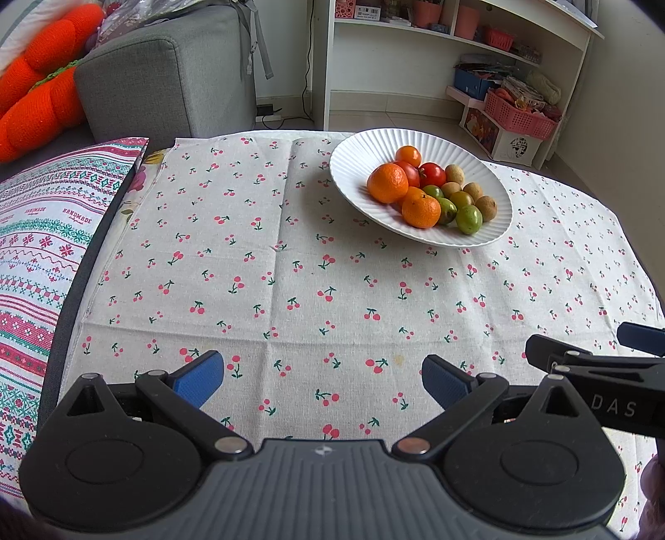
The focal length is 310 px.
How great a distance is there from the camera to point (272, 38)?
2.897 feet

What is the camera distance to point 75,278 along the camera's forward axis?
0.242 meters

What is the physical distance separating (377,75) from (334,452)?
1.424m

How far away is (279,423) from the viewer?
206 millimetres

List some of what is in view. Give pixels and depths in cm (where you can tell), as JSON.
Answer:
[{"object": "white ribbed plate", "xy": [357, 166], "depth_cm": 33.4}, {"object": "cherry-print tablecloth", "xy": [291, 270], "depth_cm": 28.3}, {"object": "striped embroidered cushion", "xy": [37, 232]}, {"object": "grey sofa", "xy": [166, 79], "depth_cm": 31.6}]

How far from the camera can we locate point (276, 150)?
39.6 centimetres

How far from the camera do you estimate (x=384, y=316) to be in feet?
0.855

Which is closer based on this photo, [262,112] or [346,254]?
[346,254]

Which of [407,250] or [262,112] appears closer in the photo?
[407,250]

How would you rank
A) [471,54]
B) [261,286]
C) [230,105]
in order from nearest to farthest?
[261,286], [230,105], [471,54]

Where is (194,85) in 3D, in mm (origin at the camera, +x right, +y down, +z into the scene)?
(-191, -296, 362)

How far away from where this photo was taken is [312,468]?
0.167 feet

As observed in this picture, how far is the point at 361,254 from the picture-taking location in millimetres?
299

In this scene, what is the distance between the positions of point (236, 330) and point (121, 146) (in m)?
0.338

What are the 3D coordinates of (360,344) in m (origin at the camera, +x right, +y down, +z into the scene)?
(0.030, 0.048, 0.245)

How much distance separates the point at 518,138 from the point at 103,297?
1.376 meters

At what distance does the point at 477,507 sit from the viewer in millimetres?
36

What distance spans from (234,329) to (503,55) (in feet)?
5.076
